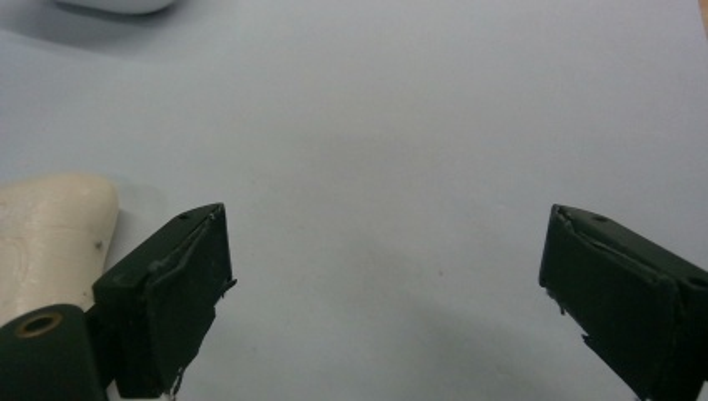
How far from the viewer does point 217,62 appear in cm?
21.8

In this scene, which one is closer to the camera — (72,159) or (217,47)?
(72,159)

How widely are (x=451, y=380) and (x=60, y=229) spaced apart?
0.142m

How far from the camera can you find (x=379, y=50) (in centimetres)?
22.4

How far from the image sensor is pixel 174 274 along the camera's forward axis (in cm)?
6.7

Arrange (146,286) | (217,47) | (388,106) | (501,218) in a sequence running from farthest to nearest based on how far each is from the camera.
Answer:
1. (217,47)
2. (388,106)
3. (501,218)
4. (146,286)

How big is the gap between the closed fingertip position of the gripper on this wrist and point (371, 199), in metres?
0.051

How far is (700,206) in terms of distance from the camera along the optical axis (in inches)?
6.25

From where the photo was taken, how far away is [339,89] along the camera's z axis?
0.671 feet

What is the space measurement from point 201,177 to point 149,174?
25 millimetres

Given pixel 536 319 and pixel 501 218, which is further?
pixel 501 218

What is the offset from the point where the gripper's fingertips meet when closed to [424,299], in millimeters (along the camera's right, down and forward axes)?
(18, 31, 26)

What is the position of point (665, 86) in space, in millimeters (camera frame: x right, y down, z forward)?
(175, -64, 202)

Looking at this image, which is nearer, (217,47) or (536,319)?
(536,319)

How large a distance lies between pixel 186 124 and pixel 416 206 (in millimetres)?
126

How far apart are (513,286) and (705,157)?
0.406 ft

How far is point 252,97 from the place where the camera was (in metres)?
0.200

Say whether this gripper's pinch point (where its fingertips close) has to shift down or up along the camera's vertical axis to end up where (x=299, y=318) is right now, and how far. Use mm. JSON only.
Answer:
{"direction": "down", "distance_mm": 37}

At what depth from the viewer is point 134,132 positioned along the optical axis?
18.6 cm

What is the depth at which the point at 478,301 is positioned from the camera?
13.7 cm

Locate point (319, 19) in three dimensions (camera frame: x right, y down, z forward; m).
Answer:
(-0.023, -0.122, 0.245)

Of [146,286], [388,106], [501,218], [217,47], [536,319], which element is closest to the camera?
[146,286]

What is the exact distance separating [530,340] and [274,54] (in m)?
0.202

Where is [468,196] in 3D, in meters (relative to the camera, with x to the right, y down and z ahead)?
(0.052, -0.002, 0.163)

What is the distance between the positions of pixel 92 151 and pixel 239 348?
0.422 feet

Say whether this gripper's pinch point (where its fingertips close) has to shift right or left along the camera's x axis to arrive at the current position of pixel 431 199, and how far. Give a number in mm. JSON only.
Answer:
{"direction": "right", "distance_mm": 26}

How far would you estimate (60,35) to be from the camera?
0.235m
